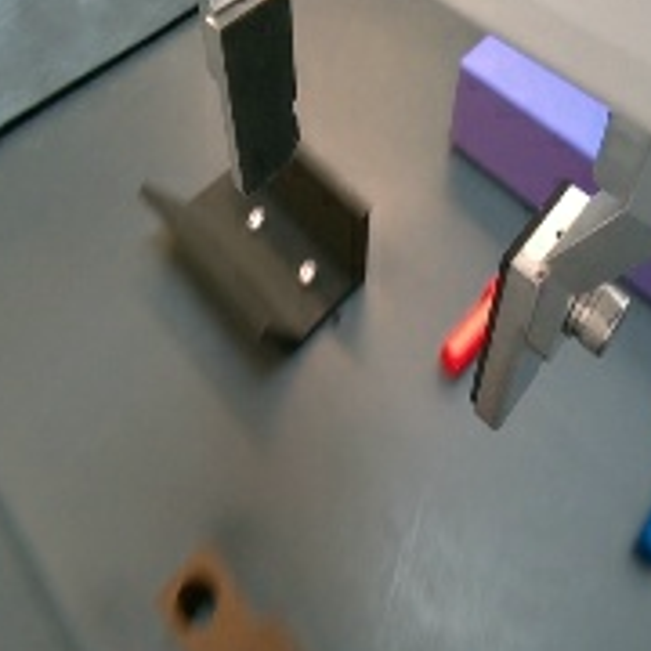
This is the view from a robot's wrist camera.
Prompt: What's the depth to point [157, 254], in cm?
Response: 38.8 centimetres

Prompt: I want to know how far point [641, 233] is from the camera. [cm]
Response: 9.1 centimetres

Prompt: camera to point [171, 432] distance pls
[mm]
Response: 325 millimetres

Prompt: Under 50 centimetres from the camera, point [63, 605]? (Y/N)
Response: Y

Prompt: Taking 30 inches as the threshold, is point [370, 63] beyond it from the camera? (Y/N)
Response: N

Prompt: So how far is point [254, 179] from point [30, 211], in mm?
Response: 305 millimetres

